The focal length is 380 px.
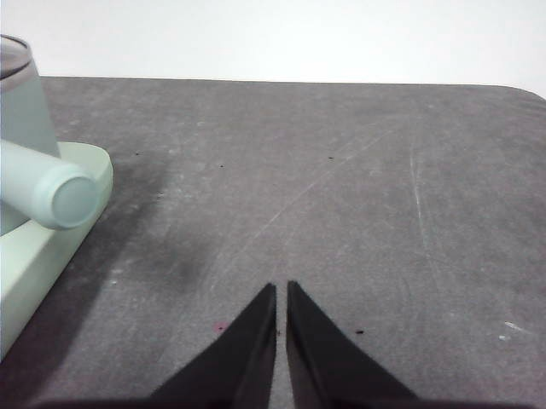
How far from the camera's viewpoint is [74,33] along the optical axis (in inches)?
25.58

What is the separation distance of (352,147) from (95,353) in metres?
0.350

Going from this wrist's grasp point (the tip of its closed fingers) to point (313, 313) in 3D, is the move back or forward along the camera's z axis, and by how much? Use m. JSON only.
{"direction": "back", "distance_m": 0.025}

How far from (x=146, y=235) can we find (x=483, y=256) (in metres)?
0.278

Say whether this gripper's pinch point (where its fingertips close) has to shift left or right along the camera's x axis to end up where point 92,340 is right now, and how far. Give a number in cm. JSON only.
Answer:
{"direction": "left", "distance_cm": 11.7}

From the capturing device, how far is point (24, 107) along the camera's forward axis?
0.233 metres

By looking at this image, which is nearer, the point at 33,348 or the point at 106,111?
the point at 33,348

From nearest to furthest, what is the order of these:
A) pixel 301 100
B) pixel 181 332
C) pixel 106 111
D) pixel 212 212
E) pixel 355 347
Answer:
1. pixel 355 347
2. pixel 181 332
3. pixel 212 212
4. pixel 106 111
5. pixel 301 100

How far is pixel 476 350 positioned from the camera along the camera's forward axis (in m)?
0.241

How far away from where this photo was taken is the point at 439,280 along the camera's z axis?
0.289m

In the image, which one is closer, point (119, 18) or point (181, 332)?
point (181, 332)

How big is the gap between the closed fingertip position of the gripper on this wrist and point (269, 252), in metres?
0.188

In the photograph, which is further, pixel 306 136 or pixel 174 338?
pixel 306 136

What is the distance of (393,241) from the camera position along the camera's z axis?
0.325 m

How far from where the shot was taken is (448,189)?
0.396 metres

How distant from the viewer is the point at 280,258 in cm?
30.5

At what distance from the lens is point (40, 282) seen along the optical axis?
0.229 meters

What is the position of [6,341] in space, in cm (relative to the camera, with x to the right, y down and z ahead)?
(-14.4, 7.3, 20.2)

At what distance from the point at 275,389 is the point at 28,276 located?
0.152 metres

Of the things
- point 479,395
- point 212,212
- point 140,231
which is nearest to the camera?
point 479,395

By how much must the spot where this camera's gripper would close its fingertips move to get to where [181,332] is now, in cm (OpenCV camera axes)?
(-6.4, 5.3, 12.2)

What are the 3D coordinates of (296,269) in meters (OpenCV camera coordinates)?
(0.013, 0.051, 0.294)

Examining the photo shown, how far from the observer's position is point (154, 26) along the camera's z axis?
642 millimetres

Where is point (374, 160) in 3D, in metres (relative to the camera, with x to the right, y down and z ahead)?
(0.110, -0.049, 0.445)

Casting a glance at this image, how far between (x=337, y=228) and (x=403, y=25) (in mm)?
454

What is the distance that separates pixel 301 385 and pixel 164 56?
677 mm

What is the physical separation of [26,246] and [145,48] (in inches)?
20.80
